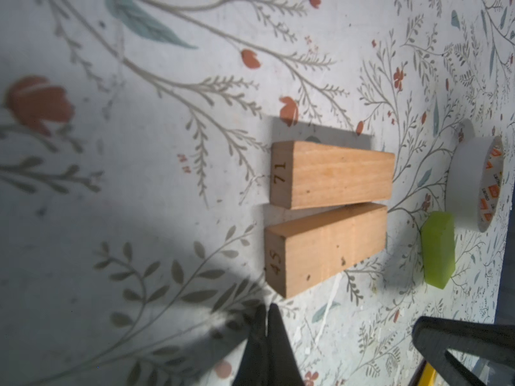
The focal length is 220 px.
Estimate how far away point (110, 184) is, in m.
0.06
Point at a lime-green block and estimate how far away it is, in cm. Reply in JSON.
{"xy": [437, 229], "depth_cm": 18.3}
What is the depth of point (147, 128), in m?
0.07
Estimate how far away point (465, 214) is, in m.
0.21
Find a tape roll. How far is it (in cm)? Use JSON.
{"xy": [475, 169], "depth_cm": 19.7}
